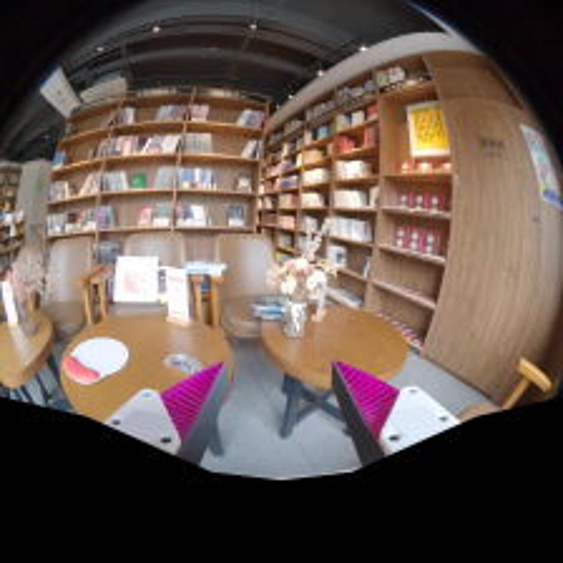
**the depth at the round wooden table at pixel (152,373) (centimetres)? Roughly is fine.**
48 cm, roughly.

**Is the spot at pixel (312,373) out past 30 cm from the camera? Yes or no?**
yes

**Distance of the spot at pixel (194,169) from the lens (centimetres)? Roughly is fine.**
190 cm or so.

**Which is farther away in this picture, the spot at pixel (348,124) or the spot at pixel (119,159)?**
The spot at pixel (348,124) is further.

**Can you tell how far the spot at pixel (360,255) is from the camera (centimetres)? Roughly is fine.**
Around 258 cm.

